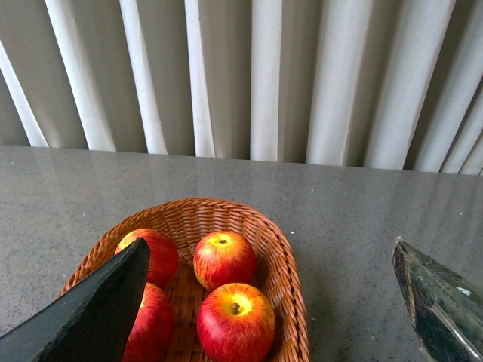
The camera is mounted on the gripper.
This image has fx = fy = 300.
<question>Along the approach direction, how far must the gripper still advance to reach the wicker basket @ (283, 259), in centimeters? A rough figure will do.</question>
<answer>17 centimetres.</answer>
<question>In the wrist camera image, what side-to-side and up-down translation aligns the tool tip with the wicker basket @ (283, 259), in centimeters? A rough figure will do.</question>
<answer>Right by 4 centimetres, then down by 17 centimetres.</answer>
